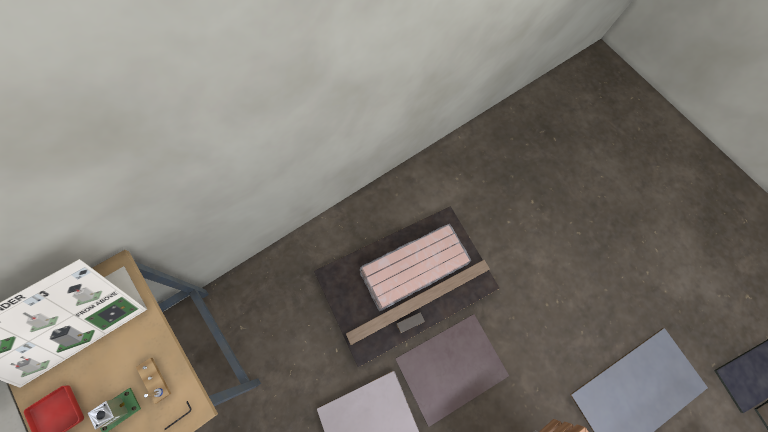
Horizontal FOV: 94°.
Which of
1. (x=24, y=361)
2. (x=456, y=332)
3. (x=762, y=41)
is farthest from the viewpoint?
(x=762, y=41)

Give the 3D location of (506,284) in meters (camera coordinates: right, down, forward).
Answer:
(0.793, 0.444, 2.345)

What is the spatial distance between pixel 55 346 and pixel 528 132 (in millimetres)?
2892

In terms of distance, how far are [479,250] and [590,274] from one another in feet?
2.514

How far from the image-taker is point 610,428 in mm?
2096

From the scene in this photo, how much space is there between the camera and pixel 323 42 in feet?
3.707

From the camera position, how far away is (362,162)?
2.116 meters

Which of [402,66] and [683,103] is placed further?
[683,103]

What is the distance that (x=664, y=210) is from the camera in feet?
8.694

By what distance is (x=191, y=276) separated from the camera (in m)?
1.935

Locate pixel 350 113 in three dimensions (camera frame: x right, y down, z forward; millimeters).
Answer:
(-146, -447, 1580)

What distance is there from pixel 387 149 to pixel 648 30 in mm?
2411

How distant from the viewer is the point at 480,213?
249.7cm

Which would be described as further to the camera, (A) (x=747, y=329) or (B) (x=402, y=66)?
(A) (x=747, y=329)

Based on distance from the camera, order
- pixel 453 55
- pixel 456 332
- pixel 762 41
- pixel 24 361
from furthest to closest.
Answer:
pixel 762 41, pixel 456 332, pixel 453 55, pixel 24 361

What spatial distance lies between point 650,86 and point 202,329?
3843 millimetres

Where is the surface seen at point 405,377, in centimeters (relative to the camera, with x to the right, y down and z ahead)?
(12.4, 93.1, 208.7)

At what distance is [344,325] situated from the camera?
2.128m

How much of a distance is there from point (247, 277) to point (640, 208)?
276.5 centimetres

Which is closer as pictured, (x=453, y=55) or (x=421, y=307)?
(x=453, y=55)

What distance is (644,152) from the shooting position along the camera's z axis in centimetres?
280.9

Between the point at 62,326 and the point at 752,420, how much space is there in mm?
3550

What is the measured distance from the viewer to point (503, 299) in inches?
90.93
